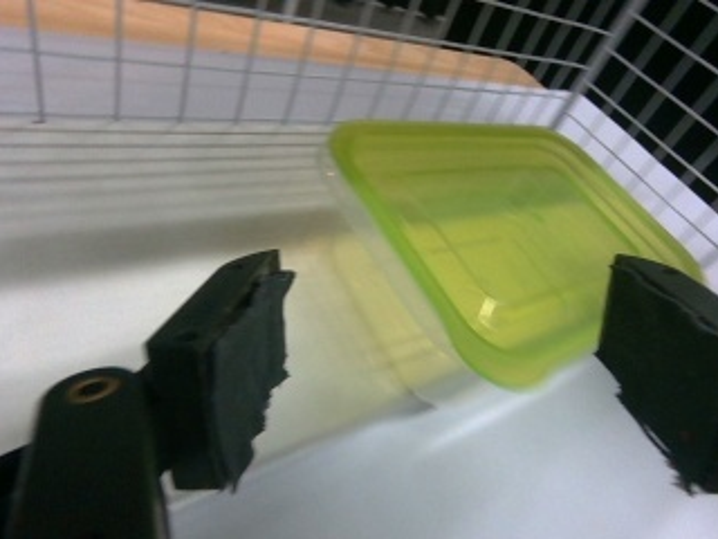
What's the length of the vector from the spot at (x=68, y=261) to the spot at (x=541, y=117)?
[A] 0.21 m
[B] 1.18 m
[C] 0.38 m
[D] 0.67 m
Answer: [C]
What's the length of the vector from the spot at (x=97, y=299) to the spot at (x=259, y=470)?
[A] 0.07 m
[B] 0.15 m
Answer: [A]
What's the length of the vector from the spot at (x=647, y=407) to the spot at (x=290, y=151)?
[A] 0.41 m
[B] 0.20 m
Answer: [B]
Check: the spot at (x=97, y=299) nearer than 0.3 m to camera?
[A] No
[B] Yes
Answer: [B]
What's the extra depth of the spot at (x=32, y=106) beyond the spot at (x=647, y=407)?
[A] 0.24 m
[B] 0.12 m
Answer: [B]
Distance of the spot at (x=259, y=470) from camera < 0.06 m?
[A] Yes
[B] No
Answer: [B]
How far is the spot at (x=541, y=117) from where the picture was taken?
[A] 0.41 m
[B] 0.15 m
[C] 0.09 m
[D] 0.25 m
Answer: [A]
